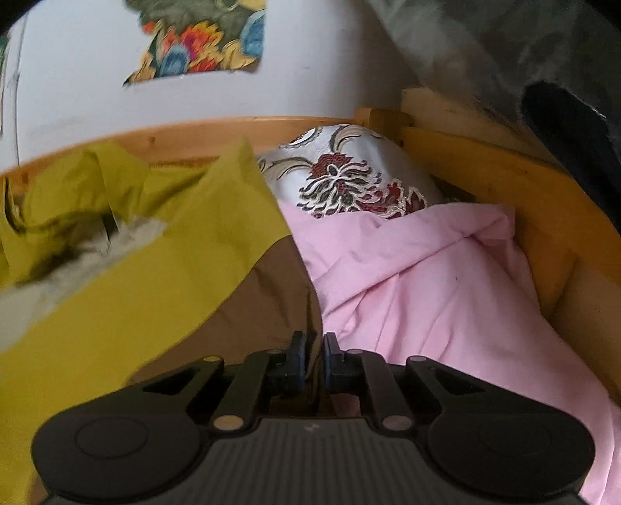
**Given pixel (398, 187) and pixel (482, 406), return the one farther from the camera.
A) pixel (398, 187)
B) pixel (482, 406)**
A

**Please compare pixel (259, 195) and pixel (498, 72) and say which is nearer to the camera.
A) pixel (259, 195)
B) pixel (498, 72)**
B

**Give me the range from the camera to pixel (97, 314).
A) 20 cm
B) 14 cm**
A

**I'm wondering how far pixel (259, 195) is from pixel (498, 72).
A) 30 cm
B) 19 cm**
B

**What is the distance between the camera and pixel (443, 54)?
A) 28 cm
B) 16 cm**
B

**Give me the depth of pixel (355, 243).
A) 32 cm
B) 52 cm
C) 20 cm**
C

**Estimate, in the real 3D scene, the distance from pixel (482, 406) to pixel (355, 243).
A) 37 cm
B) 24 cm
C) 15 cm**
C

